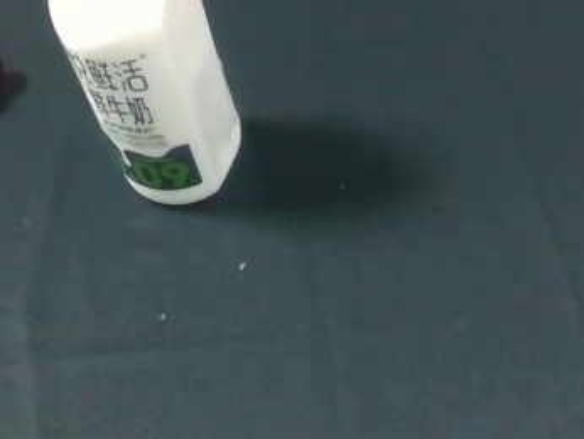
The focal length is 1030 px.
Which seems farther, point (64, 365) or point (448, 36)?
point (448, 36)

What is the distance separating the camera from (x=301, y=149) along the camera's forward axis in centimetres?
48.4

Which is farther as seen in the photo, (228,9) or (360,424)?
(228,9)

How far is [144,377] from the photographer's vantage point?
0.42m

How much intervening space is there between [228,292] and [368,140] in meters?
0.10

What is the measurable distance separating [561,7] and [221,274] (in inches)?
8.92

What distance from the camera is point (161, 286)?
0.45 meters

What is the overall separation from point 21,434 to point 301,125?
0.618 feet

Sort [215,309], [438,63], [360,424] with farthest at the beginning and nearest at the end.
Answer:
1. [438,63]
2. [215,309]
3. [360,424]

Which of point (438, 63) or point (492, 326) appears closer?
point (492, 326)

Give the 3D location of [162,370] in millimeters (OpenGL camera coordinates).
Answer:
(-52, -61, -421)

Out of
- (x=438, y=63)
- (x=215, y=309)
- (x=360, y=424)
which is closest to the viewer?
(x=360, y=424)

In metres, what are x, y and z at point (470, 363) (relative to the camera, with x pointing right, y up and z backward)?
(0.070, -0.056, -0.404)

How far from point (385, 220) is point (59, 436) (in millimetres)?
161

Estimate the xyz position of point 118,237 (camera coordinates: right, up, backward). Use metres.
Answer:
(-0.078, -0.008, -0.467)

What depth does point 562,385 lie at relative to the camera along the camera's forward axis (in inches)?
15.44

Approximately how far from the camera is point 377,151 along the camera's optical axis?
47.7 centimetres

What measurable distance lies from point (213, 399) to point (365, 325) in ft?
0.22

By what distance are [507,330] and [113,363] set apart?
0.16m

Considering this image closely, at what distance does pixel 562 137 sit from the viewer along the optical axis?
46.7 cm

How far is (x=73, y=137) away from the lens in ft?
1.67

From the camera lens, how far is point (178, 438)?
0.40 metres

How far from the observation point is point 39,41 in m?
0.56
